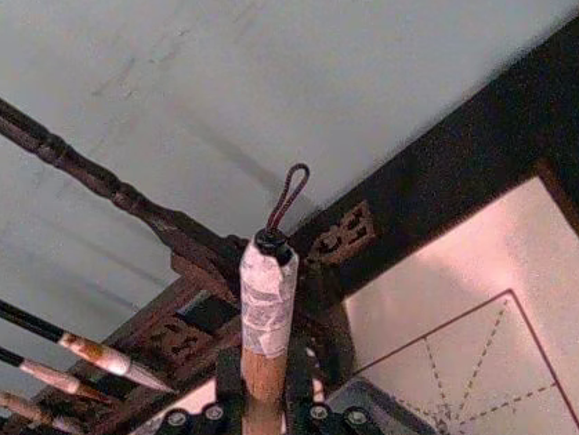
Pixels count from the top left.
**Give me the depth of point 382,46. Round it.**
approx. 0.35 metres

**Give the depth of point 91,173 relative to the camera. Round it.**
approx. 0.24 metres

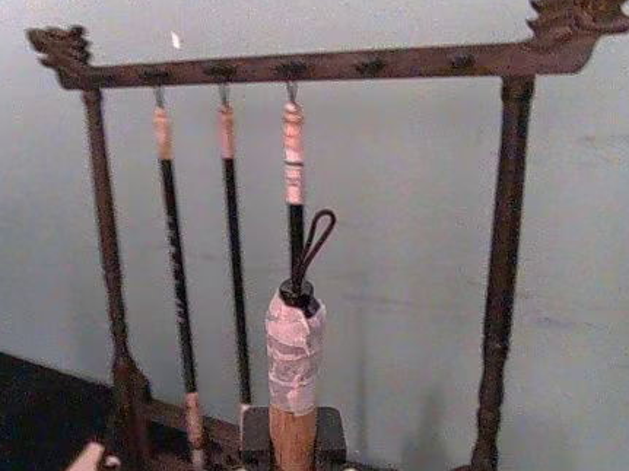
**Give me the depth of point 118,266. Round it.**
approx. 0.39 metres

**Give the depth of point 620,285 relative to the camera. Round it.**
approx. 0.37 metres

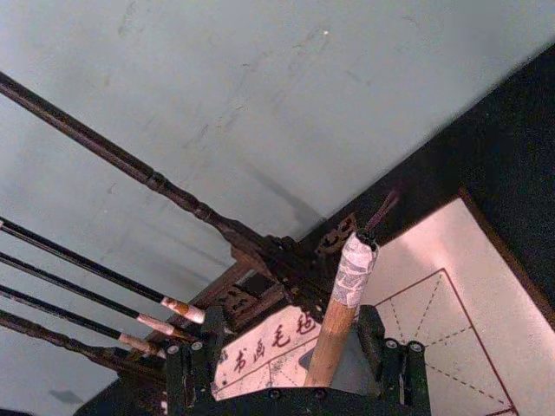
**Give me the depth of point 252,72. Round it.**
approx. 0.32 metres

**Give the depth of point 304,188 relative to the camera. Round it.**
approx. 0.40 metres

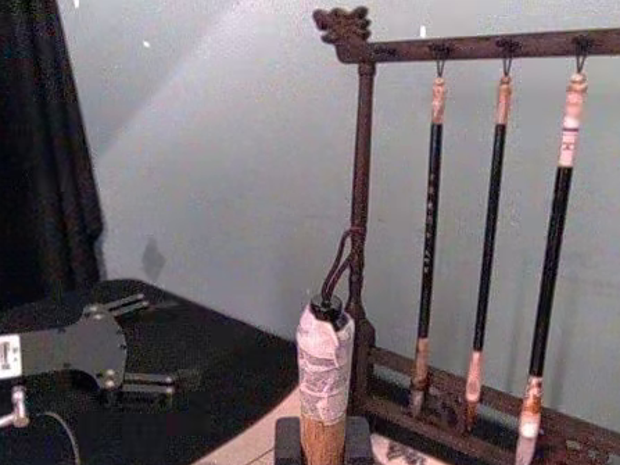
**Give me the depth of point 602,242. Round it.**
approx. 0.44 metres

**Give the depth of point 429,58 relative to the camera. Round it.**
approx. 0.37 metres

